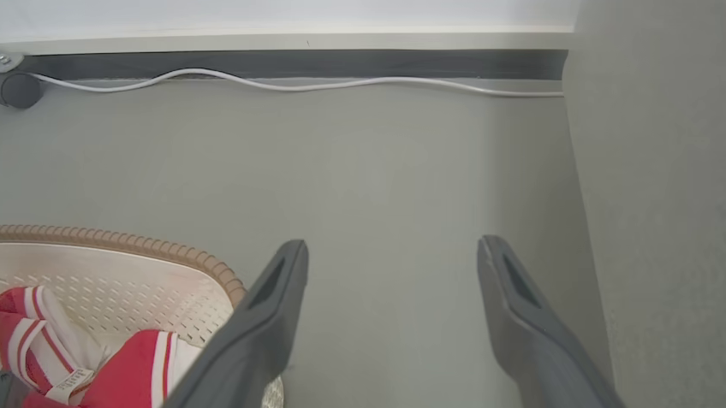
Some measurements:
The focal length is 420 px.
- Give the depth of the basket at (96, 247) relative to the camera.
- It's about 0.296 meters away.
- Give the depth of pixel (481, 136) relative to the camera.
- It's about 0.523 meters away.
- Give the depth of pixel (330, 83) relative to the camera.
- It's about 0.616 meters away.
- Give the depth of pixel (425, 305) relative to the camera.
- It's about 0.399 meters away.
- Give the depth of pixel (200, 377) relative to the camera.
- It's about 0.070 meters away.
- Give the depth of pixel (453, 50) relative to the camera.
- It's about 0.556 meters away.
